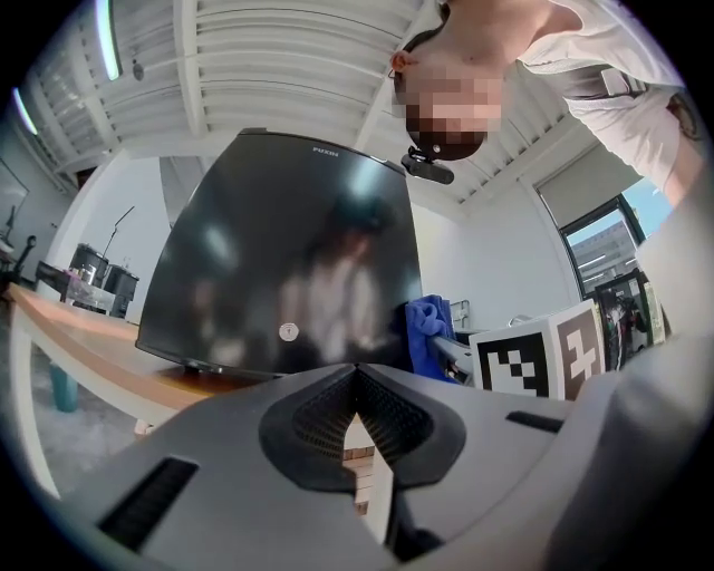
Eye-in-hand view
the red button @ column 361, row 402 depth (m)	red button not visible
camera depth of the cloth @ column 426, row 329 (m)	0.22
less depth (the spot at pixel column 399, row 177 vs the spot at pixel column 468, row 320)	spot at pixel column 399, row 177
